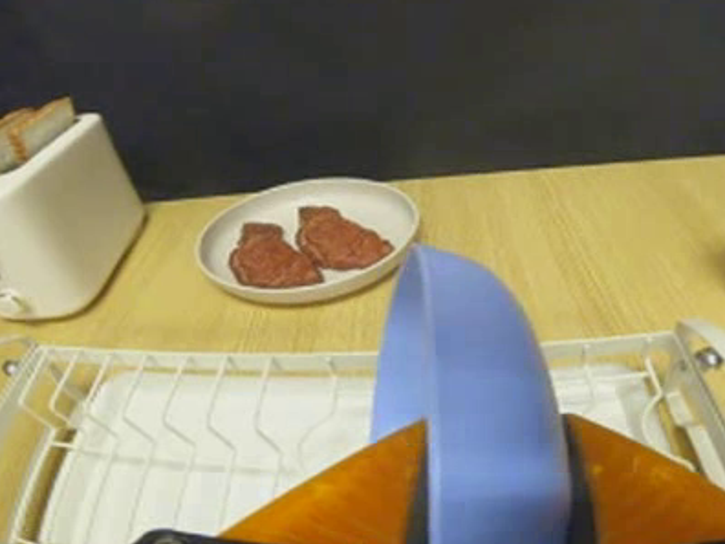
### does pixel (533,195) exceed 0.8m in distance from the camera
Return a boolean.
false

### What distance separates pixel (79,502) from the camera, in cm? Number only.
31.9

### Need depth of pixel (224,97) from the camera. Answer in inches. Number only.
25.8

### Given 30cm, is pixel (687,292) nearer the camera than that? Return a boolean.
false

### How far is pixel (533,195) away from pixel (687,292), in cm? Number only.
22.3

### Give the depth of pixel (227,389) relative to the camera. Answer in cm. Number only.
39.7

